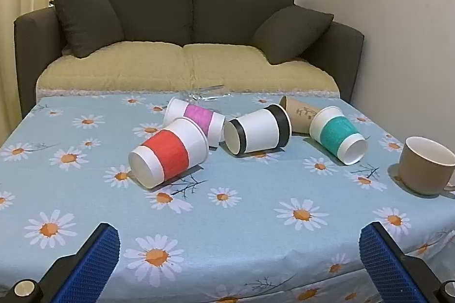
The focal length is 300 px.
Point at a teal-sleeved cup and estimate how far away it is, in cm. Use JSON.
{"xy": [333, 130], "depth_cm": 49.4}
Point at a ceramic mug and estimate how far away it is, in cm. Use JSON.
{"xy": [427, 165], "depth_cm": 39.5}
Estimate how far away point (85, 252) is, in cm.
8.5
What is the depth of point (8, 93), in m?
0.997
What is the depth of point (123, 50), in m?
1.113
